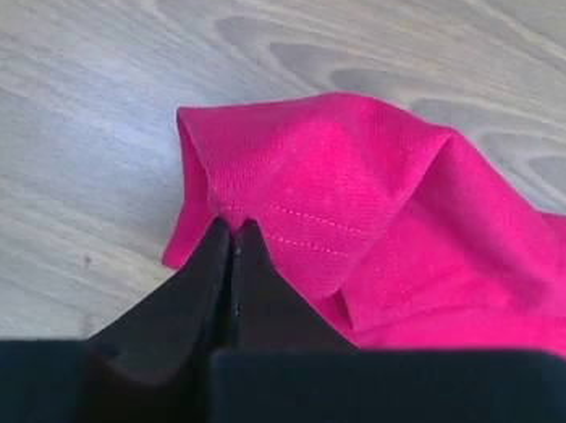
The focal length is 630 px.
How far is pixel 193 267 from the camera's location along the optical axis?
11.1 cm

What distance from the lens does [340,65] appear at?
0.841 ft

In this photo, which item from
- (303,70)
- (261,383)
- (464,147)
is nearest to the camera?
(261,383)

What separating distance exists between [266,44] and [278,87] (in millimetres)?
19

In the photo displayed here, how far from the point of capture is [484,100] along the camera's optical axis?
0.266 metres

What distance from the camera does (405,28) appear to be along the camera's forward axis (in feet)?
0.854

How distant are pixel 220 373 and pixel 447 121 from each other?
24.5 cm

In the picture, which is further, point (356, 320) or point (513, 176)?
point (513, 176)

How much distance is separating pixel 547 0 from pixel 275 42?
121 millimetres

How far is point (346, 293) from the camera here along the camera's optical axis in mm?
246

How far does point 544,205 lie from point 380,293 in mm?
83

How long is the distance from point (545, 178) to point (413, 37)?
8.2cm

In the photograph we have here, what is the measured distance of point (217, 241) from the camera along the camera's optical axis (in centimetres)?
12.6

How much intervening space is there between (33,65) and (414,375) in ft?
0.779

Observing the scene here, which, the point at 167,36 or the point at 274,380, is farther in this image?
the point at 167,36

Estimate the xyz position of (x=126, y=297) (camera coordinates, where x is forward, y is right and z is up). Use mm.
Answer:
(245, -60, -33)

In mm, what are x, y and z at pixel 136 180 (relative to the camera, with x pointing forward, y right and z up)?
(245, -57, 12)

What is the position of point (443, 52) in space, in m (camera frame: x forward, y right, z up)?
(0.263, 0.068, 0.067)

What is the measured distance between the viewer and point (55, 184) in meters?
0.240

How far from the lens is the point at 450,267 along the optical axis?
0.834 ft

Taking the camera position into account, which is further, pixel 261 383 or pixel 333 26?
pixel 333 26

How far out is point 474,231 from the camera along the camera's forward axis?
0.796ft

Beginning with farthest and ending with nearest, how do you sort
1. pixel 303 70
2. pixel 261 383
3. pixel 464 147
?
pixel 303 70, pixel 464 147, pixel 261 383
